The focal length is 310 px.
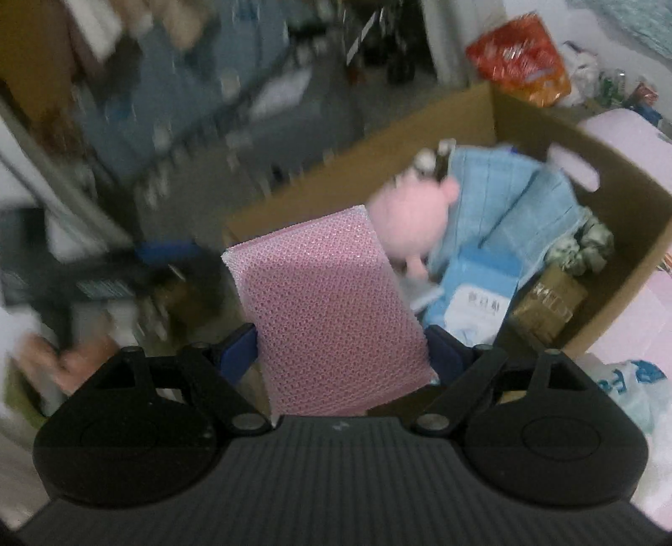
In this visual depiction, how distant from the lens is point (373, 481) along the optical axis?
0.044m

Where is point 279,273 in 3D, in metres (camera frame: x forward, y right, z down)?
(0.148, -0.030, -0.001)

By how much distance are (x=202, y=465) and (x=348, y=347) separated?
0.096m

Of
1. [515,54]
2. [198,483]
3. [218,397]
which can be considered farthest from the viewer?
[515,54]

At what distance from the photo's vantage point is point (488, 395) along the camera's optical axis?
7.2 cm

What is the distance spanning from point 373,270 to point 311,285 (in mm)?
30

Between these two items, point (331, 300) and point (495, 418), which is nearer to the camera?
point (495, 418)

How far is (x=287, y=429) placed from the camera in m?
0.057

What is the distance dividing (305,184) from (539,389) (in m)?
0.330

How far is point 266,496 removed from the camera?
0.130 ft

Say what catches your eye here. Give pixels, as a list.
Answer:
- pink plush toy [414, 219]
- plastic bag [634, 387]
- pink mesh sponge [332, 307]
- light blue packet [483, 290]
- open cardboard box [622, 202]

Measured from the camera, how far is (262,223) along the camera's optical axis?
348 mm

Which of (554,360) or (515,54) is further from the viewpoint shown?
(515,54)

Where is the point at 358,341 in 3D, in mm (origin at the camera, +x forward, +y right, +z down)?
(137, 7, 30)

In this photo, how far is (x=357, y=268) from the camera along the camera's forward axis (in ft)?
0.488

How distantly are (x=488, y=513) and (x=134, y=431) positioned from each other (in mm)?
67

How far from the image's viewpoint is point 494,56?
3.753ft

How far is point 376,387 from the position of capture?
0.130 m
